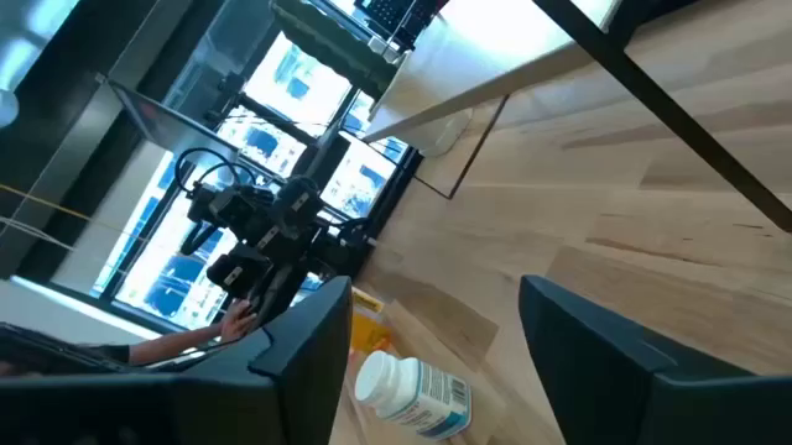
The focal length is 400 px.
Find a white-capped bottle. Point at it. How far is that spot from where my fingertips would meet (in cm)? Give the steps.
Where the fingertips would meet: at (442, 291), depth ≈ 10.9 cm
White-capped bottle: at (418, 397), depth ≈ 29.5 cm
Ahead = object depth - fingertip depth = 29.5 - 10.9 = 18.6 cm
Right of the fingertips ≈ 0.1 cm
Down from the fingertips ≈ 11.0 cm
Straight-line distance = sqrt(ahead^2 + right^2 + down^2) = sqrt(18.6^2 + 0.1^2 + 11.0^2) = 21.6 cm
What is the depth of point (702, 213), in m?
0.243
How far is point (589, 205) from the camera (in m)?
0.330
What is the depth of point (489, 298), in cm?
37.6
